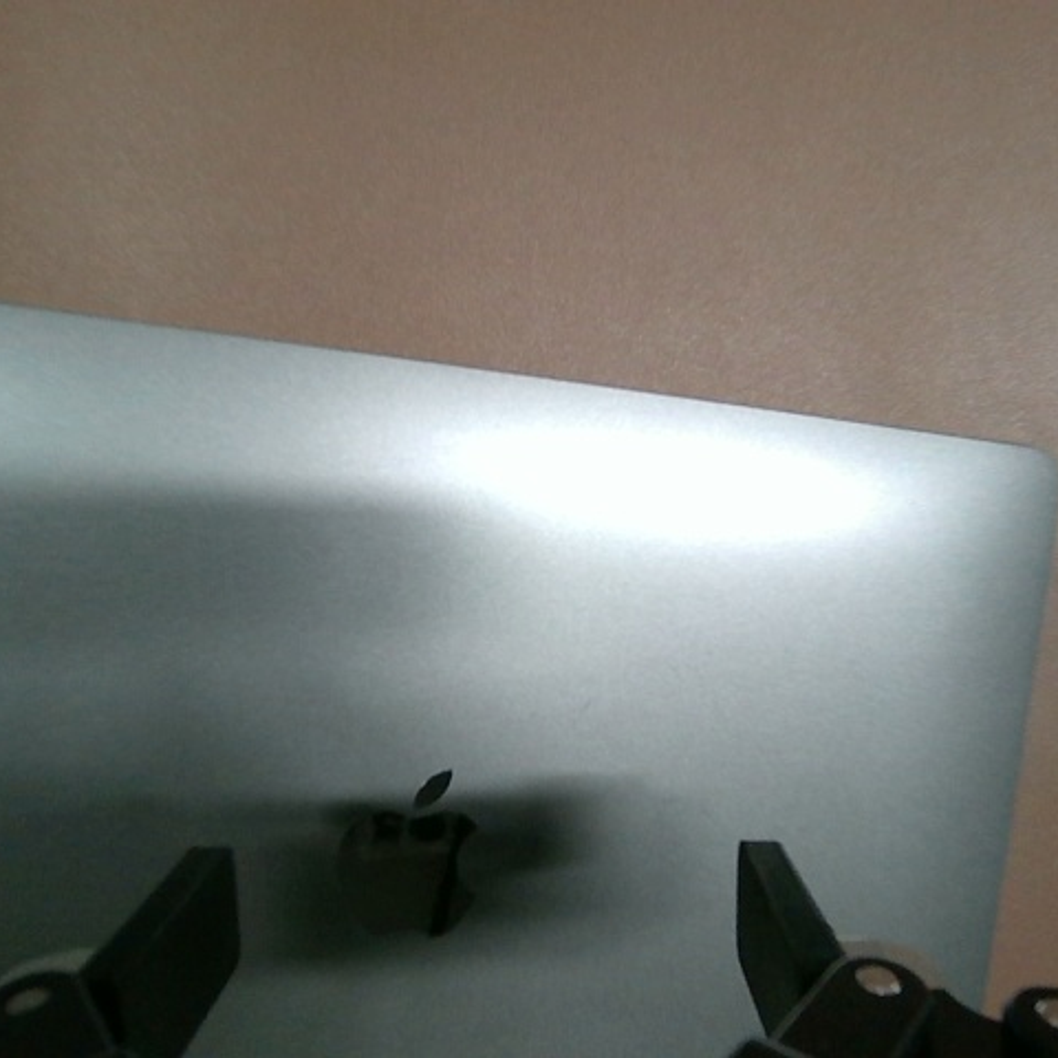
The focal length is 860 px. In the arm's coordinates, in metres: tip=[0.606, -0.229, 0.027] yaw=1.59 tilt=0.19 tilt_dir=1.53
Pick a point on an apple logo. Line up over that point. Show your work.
Apple logo: pixel (397, 860)
Going straight down, the gripper lands at: (477, 807)
Gap right in the image: about -0.017 m
Gap up in the image: about -0.010 m
Image right, in the arm's axes = (cos(yaw), sin(yaw)) = (cos(1.59), sin(1.59)) = (-0.019, 1.000)
Image up, in the arm's axes = (-sin(yaw), cos(yaw)) = (-1.000, -0.019)
Move = gap right * image right + gap up * image up = -0.017 * (-0.019, 1.000) + (-0.010) * (-1.000, -0.019) = (0.010, -0.017) m
Goal = tip + move = (0.606, -0.229) + (0.010, -0.017) = (0.616, -0.246) m
Distance to move = sqrt(0.010^2 + (-0.017)^2) = 0.01972 m
Lined up before the move (within 0.02 m)? 0.01972 < 0.02, so yes
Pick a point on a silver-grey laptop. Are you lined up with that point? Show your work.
Silver-grey laptop: pixel (177, 589)
Going straight down, the gripper lands at: (477, 807)
Gap right in the image: about -0.059 m
Gap up in the image: about 0.052 m
Image right, in the arm's axes = (cos(yaw), sin(yaw)) = (cos(1.59), sin(1.59)) = (-0.019, 1.000)
Image up, in the arm's axes = (-sin(yaw), cos(yaw)) = (-1.000, -0.019)
Move = gap right * image right + gap up * image up = -0.059 * (-0.019, 1.000) + 0.052 * (-1.000, -0.019) = (-0.051, -0.060) m
Goal = tip + move = (0.606, -0.229) + (-0.051, -0.060) = (0.555, -0.289) m
Distance to move = sqrt((-0.051)^2 + (-0.060)^2) = 0.079 m
Lined up (within 0.02 m)? 0.079 >= 0.02, so no
